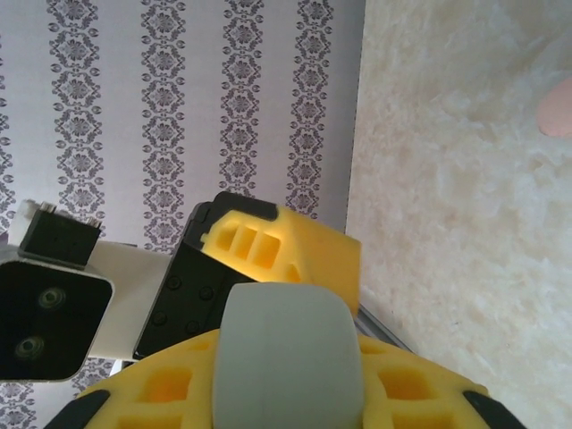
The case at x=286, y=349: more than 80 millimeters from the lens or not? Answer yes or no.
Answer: no
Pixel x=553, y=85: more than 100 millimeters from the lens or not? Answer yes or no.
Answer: yes
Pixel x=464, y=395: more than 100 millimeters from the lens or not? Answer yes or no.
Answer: no
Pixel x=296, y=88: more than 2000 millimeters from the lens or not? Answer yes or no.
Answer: no
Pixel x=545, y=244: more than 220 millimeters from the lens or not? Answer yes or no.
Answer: yes
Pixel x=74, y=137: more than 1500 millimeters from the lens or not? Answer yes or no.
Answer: no
